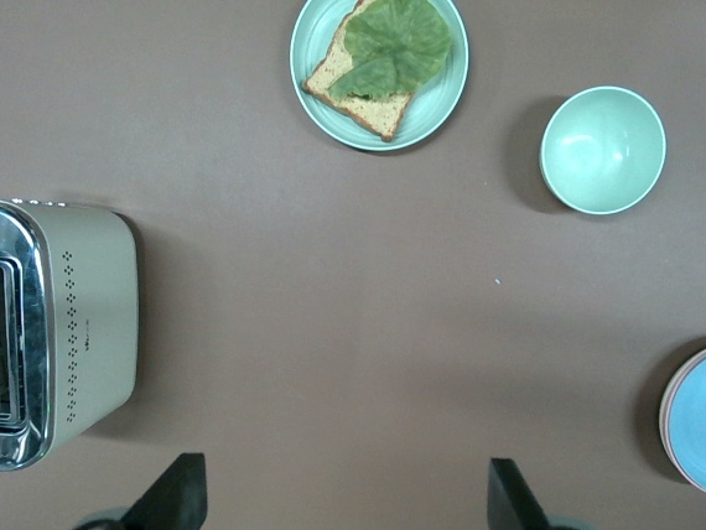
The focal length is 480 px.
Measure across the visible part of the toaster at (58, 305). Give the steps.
True size ~ 24.1 cm
Opposite edges: (58, 202), (58, 446)
Apparent size = 446 - 202 = 244 px
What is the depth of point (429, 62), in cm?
52.2
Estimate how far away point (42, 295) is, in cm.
41.9
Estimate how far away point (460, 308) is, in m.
0.591
